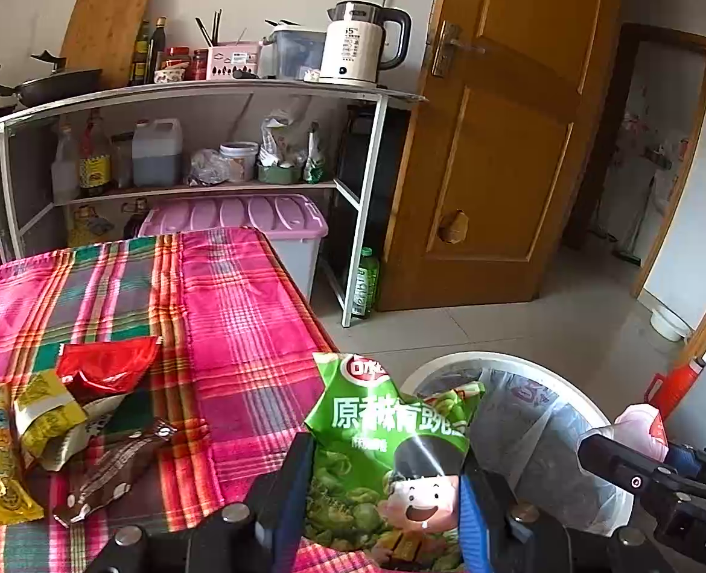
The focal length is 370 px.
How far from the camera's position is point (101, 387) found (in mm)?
183

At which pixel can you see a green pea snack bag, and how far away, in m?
(393, 456), 0.097 m

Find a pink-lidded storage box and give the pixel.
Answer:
[263, 221]

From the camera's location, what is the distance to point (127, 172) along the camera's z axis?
1.00 meters

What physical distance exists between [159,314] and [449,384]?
28.4cm

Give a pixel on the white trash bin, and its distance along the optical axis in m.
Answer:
[591, 411], 0.313 m

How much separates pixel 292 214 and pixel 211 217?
0.24 metres

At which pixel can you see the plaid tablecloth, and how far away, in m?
[239,353], 0.262 m

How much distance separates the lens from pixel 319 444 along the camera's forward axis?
10.4cm

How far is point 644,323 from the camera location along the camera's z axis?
1670 millimetres

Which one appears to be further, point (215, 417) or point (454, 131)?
point (454, 131)

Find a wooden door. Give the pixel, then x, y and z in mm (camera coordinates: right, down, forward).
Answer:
(504, 161), at (494, -437, 1124)

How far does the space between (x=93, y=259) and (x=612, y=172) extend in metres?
3.30

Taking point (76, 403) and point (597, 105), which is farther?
point (597, 105)

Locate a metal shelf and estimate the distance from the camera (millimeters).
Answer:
[189, 86], 691 millimeters

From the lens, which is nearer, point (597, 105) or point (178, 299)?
point (178, 299)

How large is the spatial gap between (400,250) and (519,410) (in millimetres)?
850

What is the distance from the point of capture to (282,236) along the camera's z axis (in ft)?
3.21

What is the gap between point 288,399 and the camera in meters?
0.23

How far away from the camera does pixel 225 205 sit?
3.643 feet

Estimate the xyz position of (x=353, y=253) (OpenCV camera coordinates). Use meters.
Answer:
(0.000, -0.093, 1.060)

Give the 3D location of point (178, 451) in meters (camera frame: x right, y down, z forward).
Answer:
(-0.102, 0.090, 0.180)

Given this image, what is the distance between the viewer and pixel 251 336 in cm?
27.9
